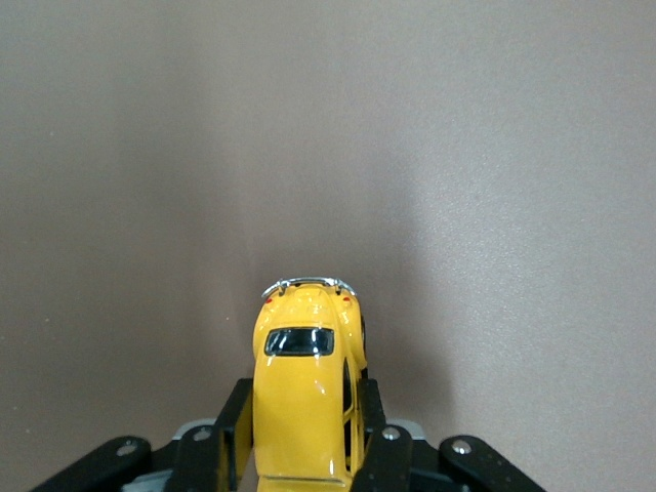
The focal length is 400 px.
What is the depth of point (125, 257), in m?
0.192
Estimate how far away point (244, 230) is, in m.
0.183
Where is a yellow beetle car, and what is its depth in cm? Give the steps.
Location: (309, 335)
Edges: (253, 384), (356, 384)
Apparent size = 356 - 253 = 103 px
Actual size: about 3.6 cm
Distance = focal length * actual size / apparent size = 400 * 3.6 / 103 = 14.0 cm
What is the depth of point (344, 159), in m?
0.178
